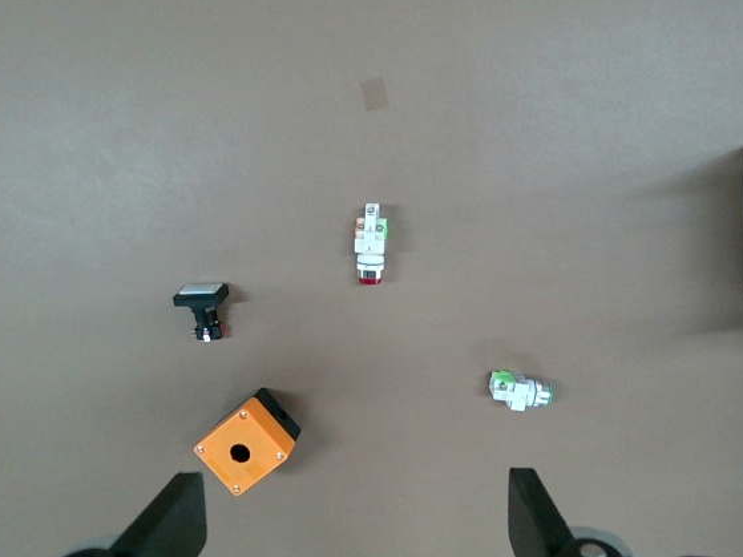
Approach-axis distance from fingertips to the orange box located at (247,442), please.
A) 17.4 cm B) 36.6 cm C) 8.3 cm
B
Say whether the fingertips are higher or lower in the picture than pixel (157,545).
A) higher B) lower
A
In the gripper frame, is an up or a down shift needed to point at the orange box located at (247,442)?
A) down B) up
A
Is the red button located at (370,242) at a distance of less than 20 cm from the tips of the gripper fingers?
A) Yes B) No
B
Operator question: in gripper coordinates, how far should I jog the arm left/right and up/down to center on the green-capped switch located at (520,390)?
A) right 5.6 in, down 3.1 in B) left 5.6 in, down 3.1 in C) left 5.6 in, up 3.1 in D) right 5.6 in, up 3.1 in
A
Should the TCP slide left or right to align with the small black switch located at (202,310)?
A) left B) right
A
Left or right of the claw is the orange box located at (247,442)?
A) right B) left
B
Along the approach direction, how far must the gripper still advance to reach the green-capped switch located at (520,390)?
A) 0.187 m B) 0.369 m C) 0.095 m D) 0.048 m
B
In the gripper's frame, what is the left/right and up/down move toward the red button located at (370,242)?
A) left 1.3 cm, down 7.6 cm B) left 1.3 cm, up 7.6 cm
B
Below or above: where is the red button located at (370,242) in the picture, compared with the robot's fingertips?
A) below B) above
B
